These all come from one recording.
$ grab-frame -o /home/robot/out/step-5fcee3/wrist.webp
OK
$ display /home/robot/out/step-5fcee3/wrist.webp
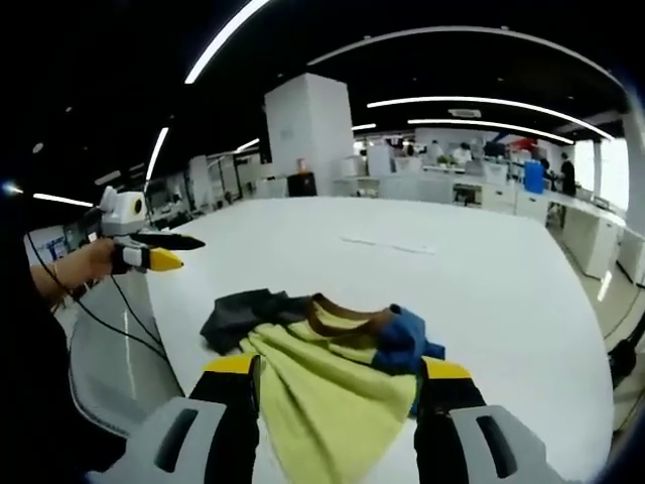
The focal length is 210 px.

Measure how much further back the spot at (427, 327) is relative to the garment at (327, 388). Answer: 6.5 centimetres.
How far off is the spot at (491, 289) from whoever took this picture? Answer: 32.2 centimetres.
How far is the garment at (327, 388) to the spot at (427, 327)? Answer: 16.8 centimetres.
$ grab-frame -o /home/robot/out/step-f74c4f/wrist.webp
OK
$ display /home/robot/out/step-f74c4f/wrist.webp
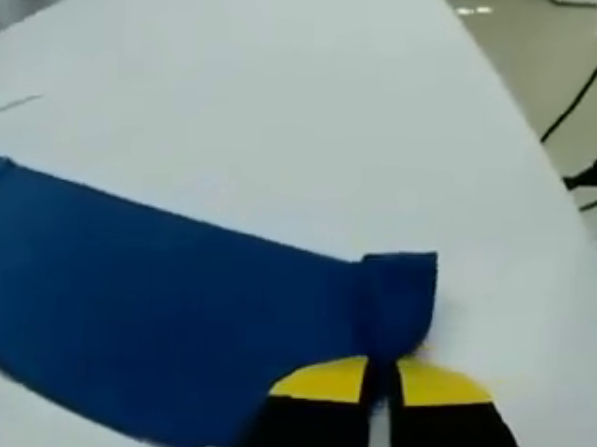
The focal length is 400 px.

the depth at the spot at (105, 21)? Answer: 43.4 centimetres.
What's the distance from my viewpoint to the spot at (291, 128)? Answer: 22.1 centimetres.
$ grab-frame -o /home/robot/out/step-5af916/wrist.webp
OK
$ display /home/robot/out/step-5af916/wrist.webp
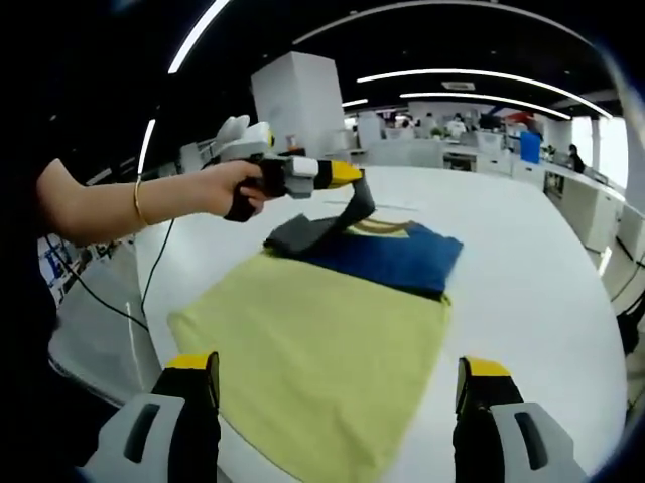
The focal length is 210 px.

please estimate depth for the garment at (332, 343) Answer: 21.3 centimetres.
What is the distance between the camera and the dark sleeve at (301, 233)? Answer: 43.7 centimetres.
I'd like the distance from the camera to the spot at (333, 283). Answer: 29.9 centimetres.
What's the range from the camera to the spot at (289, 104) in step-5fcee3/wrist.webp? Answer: 269.1 centimetres.
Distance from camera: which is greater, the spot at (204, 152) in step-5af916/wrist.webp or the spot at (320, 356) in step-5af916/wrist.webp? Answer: The spot at (204, 152) in step-5af916/wrist.webp.
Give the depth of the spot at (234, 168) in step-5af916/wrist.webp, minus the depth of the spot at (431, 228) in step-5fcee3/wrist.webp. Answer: -44.8 centimetres.
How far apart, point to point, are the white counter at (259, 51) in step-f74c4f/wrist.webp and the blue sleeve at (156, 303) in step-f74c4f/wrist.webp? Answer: 20.5 centimetres.
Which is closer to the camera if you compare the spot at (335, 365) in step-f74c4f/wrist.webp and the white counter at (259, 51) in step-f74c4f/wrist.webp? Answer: The spot at (335, 365) in step-f74c4f/wrist.webp.
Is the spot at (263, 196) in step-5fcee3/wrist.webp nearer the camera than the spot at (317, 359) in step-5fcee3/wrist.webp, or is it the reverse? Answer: The spot at (317, 359) in step-5fcee3/wrist.webp.
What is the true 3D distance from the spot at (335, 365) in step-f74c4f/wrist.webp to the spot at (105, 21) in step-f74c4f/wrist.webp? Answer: 52.0 centimetres.
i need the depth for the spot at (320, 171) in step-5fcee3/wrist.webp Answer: 299.0 centimetres.
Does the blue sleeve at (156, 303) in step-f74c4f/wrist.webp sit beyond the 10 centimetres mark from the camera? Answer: Yes.
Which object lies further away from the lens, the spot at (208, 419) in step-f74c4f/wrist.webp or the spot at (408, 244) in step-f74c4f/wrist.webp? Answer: The spot at (408, 244) in step-f74c4f/wrist.webp.
